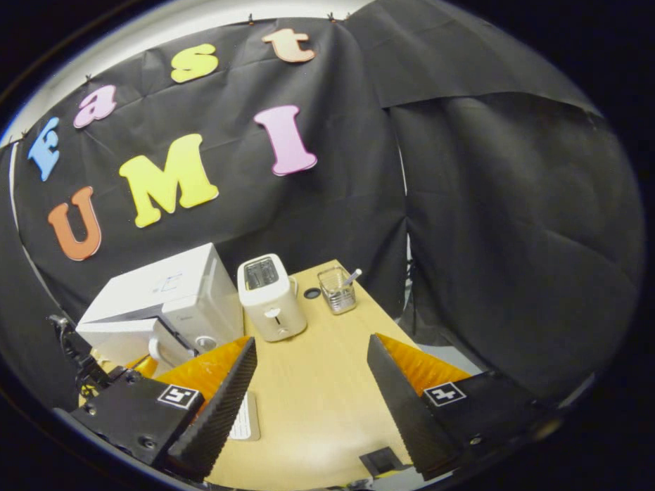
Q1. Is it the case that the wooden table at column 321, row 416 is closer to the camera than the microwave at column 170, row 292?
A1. yes

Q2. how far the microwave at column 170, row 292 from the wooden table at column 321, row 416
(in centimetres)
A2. 41.2 cm

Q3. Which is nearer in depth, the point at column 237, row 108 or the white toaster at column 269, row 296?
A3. the white toaster at column 269, row 296

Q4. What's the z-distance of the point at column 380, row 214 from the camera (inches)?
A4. 38.3 in

